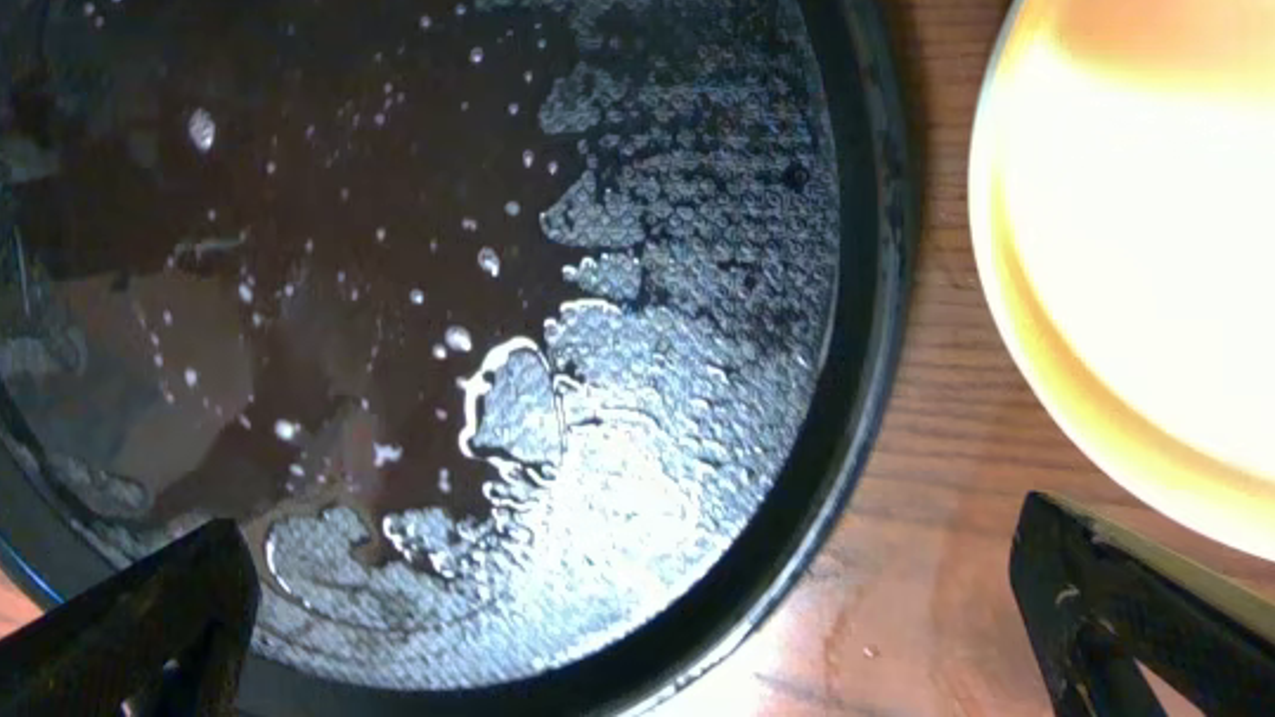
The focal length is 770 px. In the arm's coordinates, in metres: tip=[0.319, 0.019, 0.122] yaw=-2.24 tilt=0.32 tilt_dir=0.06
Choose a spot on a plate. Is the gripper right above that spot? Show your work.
Plate: at (1209, 197)
Going straight down, the gripper lands at: (711, 328)
Error right in the picture ≈ 0.119 m
Error up in the picture ≈ 0.040 m
Picture right, in the arm's axes = (cos(yaw), sin(yaw)) = (cos(-2.24), sin(-2.24)) = (-0.620, -0.784)
Picture up, in the arm's axes = (-sin(yaw), cos(yaw)) = (0.784, -0.620)
Move = error right × picture right + error up × picture up = 0.119 × (-0.620, -0.784) + 0.040 × (0.784, -0.620) = (-0.042, -0.118) m
New position = tip + move = (0.319, 0.019) + (-0.042, -0.118) = (0.277, -0.099) m
Distance to move = √((-0.042)² + (-0.118)²) = 0.125 m
Lined up (within 0.02 m)? 0.125 ≥ 0.02, so no
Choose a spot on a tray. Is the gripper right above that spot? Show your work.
Tray: at (334, 173)
Going straight down, the gripper lands at: (711, 328)
Error right in the picture ≈ -0.118 m
Error up in the picture ≈ 0.041 m
Picture right, in the arm's axes = (cos(yaw), sin(yaw)) = (cos(-2.24), sin(-2.24)) = (-0.620, -0.784)
Picture up, in the arm's axes = (-sin(yaw), cos(yaw)) = (0.784, -0.620)
Move = error right × picture right + error up × picture up = -0.118 × (-0.620, -0.784) + 0.041 × (0.784, -0.620) = (0.105, 0.067) m
New position = tip + move = (0.319, 0.019) + (0.105, 0.067) = (0.424, 0.086) m
Distance to move = √(0.105² + 0.067²) = 0.125 m
Lined up (within 0.02 m)? 0.125 ≥ 0.02, so no
